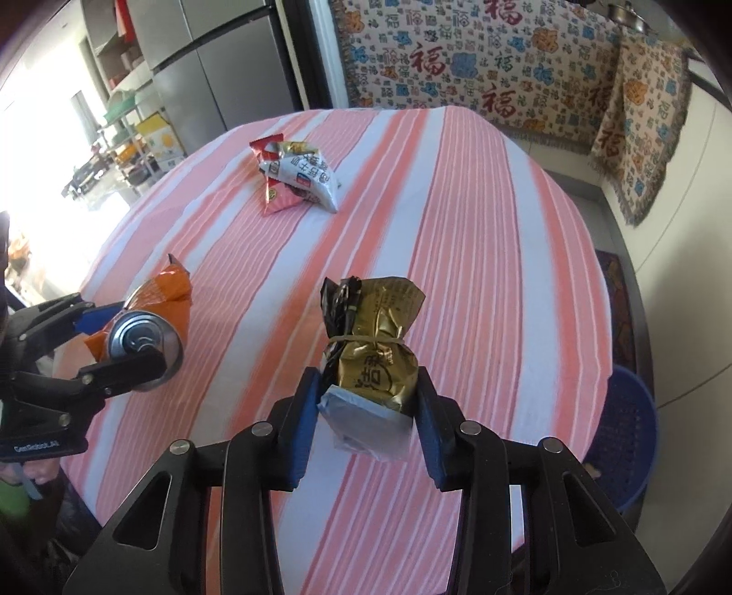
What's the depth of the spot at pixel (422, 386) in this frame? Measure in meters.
0.100 meters
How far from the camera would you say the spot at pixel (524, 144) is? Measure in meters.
0.789 meters
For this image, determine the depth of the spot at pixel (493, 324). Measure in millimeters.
171 millimeters
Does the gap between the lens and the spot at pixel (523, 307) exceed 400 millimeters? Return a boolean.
false
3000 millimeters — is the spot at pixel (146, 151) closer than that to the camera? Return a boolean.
true
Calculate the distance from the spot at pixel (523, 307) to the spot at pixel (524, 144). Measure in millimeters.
976 millimeters
